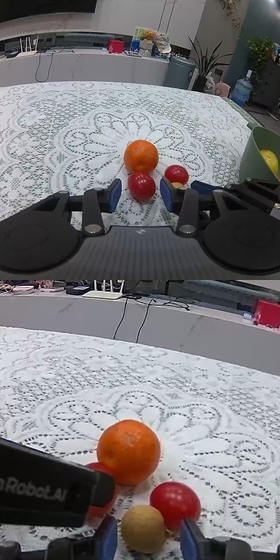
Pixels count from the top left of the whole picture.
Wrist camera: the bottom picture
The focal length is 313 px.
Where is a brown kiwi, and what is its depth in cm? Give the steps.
Pixel: (144, 528)
Edge pixels: (144, 505), (144, 554)
Size in the image = 554 - 505 = 49 px
True size ~ 2.8 cm
Distance from the camera = focal length * true size / size in the image = 313 * 2.8 / 49 = 17.9 cm
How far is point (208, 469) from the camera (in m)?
0.25
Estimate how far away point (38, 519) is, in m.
0.08
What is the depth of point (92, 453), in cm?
24.7
